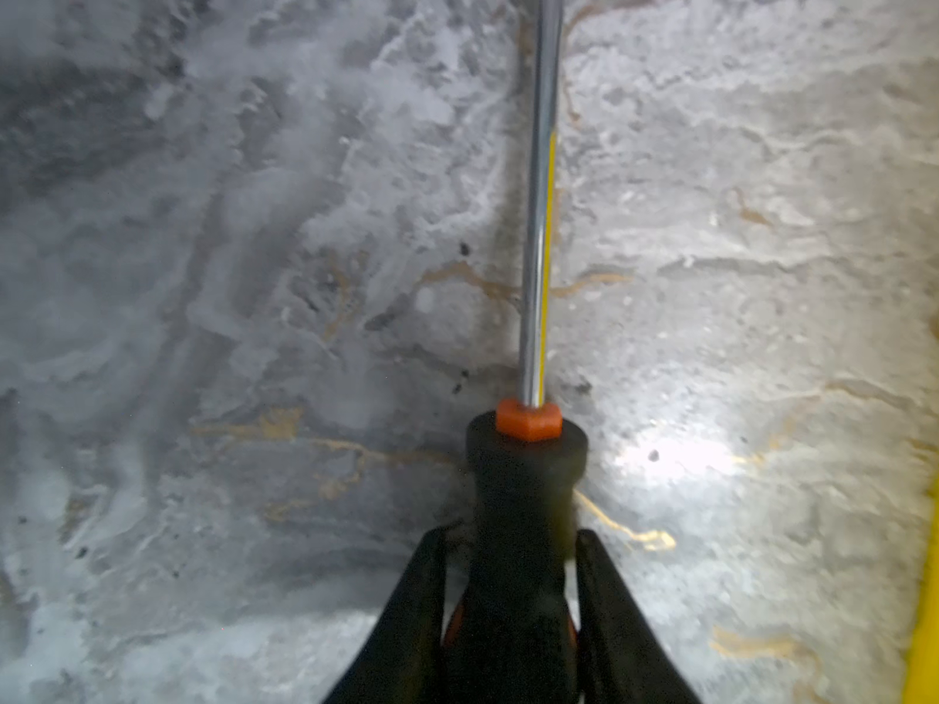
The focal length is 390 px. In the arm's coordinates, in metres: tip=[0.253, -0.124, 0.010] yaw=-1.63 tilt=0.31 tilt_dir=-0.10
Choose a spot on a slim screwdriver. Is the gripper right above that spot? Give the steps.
Slim screwdriver: at (526, 474)
Going straight down, the gripper lands at: (514, 564)
Offset right in the picture ≈ 0.002 m
Offset up in the picture ≈ 0.029 m
Picture right, in the arm's axes = (cos(yaw), sin(yaw)) = (cos(-1.63), sin(-1.63)) = (-0.059, -0.998)
Picture up, in the arm's axes = (-sin(yaw), cos(yaw)) = (0.998, -0.059)
Move = offset right × picture right + offset up × picture up = 0.002 × (-0.059, -0.998) + 0.029 × (0.998, -0.059) = (0.029, -0.004) m
New position = tip + move = (0.253, -0.124) + (0.029, -0.004) = (0.282, -0.128) m
Length of the move = √(0.029² + (-0.004)²) = 0.029 m
Lined up (within 0.02 m)? 0.029 ≥ 0.02, so no
